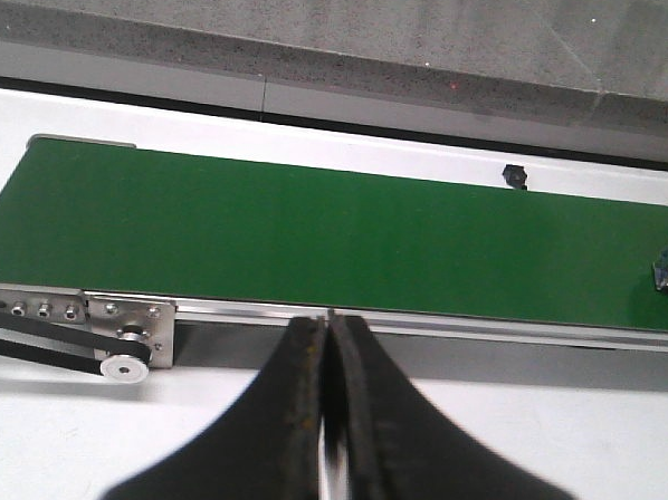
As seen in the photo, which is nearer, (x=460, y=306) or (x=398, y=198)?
(x=460, y=306)

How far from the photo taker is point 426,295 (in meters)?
0.37

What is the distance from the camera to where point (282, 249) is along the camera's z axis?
1.247 ft

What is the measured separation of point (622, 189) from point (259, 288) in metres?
0.50

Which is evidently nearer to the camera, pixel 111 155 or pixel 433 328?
pixel 433 328

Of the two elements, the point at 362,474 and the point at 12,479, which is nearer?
the point at 362,474

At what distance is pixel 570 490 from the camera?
1.241 ft

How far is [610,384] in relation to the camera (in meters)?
0.44

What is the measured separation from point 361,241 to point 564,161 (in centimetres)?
39.9

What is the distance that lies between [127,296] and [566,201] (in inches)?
14.63

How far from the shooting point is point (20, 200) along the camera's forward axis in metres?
0.37

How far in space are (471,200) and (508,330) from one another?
0.427 feet

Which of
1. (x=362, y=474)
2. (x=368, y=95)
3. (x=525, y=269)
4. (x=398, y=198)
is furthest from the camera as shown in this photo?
(x=368, y=95)

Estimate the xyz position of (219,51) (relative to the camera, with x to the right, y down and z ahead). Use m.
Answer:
(-0.119, -0.206, 0.561)

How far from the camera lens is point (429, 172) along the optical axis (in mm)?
610

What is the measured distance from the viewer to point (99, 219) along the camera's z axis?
0.37 metres

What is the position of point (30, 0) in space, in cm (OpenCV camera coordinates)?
(-29.5, -24.3, 52.3)

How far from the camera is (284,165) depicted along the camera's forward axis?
450 millimetres

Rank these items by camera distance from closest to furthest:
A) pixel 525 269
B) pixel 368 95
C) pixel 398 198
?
1. pixel 525 269
2. pixel 398 198
3. pixel 368 95

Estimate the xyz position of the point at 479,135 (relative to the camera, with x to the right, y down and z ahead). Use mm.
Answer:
(176, -138, 660)

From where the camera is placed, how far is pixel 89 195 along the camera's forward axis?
383 millimetres

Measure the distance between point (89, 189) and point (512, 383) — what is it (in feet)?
1.12

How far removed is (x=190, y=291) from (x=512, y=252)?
24.1cm
